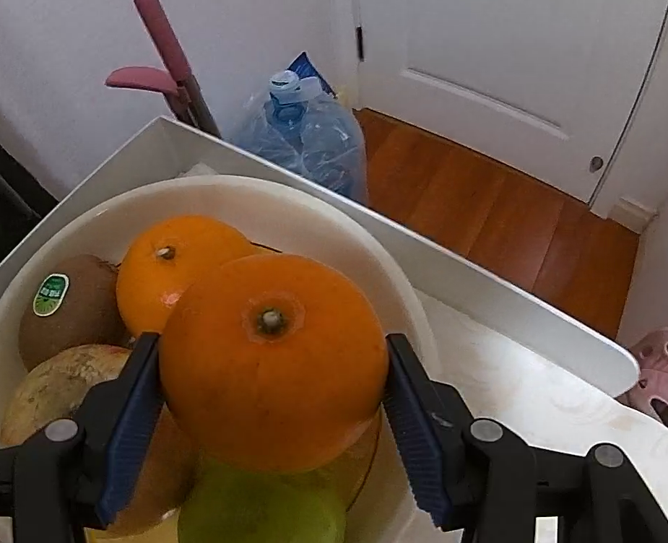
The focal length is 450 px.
- distance camera to pixel column 544, row 61 (cm): 86.0
- pixel column 278, row 448 ↔ pixel column 471, row 51 distance (cm): 109.9
- pixel column 456, row 32 depth (from camera) (cm): 93.8
- nearest pick (pixel column 221, row 481, pixel column 440, row 53): pixel column 221, row 481
- viewer distance to pixel column 37, row 79 (cm): 50.4
